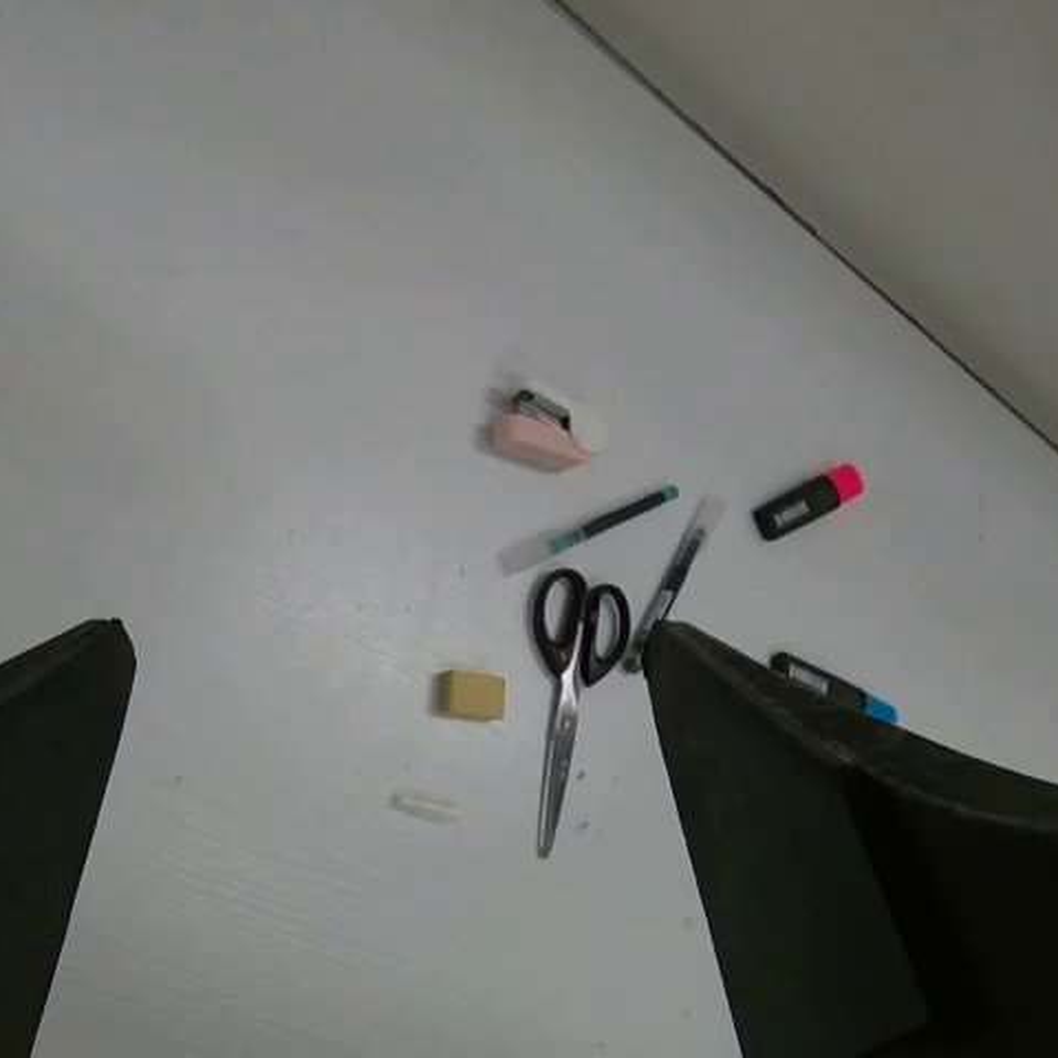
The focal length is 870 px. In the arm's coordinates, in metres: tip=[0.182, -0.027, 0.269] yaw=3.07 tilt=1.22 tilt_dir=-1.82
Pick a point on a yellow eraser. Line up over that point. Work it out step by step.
Yellow eraser: at (470, 695)
Going straight down, the gripper lands at: (143, 732)
Gap right in the image ≈ 0.159 m
Gap up in the image ≈ 0.023 m
Image right, in the arm's axes = (cos(yaw), sin(yaw)) = (cos(3.07), sin(3.07)) = (-0.997, 0.072)
Image up, in the arm's axes = (-sin(yaw), cos(yaw)) = (-0.072, -0.997)
Move = gap right · image right + gap up · image up = 0.159 · (-0.997, 0.072) + 0.023 · (-0.072, -0.997) = (-0.160, -0.011) m
Goal = tip + move = (0.182, -0.027) + (-0.160, -0.011) = (0.022, -0.038) m
Distance to move = √((-0.160)² + (-0.011)²) = 0.160 m
Lined up to begin with (within 0.02 m)? 0.160 ≥ 0.02, so no
